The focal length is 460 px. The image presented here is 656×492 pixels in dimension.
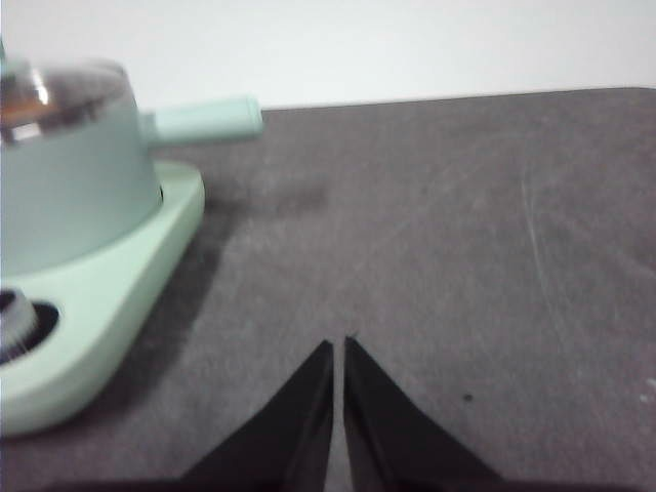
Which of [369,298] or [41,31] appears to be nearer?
[369,298]

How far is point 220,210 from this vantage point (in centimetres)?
44.4

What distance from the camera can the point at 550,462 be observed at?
220 millimetres

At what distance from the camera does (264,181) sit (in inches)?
19.30

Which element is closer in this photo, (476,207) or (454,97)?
(476,207)

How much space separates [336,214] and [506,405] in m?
0.229

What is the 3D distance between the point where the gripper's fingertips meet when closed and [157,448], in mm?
166

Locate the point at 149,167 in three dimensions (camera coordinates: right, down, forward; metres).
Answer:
(-0.132, -0.054, 0.327)

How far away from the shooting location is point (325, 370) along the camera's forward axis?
0.102 m

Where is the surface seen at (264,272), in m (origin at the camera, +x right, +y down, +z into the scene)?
(-0.055, 0.021, 0.358)

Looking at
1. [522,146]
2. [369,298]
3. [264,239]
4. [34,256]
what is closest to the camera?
[34,256]

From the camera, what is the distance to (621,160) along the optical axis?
48.1 centimetres

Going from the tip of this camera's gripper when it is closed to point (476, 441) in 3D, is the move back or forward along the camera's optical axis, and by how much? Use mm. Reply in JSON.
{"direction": "forward", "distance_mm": 108}

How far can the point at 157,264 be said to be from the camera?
0.295 metres

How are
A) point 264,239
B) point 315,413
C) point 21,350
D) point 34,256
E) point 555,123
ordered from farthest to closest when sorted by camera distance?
point 555,123 > point 264,239 > point 34,256 > point 21,350 > point 315,413

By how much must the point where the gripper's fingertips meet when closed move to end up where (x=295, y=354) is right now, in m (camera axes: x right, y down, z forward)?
(-0.026, 0.038, 0.163)

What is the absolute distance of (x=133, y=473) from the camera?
0.227 meters

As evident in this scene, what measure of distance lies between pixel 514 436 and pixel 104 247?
26.2cm

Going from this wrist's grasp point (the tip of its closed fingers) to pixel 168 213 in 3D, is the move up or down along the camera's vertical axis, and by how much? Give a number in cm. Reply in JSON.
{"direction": "up", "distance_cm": 5.2}

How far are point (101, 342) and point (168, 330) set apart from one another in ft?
0.249

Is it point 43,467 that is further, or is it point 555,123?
point 555,123

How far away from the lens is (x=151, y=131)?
316 millimetres

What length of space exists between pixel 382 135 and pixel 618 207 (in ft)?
0.911

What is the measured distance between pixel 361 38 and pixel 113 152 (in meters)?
0.459

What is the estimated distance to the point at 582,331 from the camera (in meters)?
0.288

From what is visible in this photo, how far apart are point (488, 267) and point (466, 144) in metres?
0.240

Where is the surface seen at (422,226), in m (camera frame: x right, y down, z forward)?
(0.075, -0.016, 0.399)
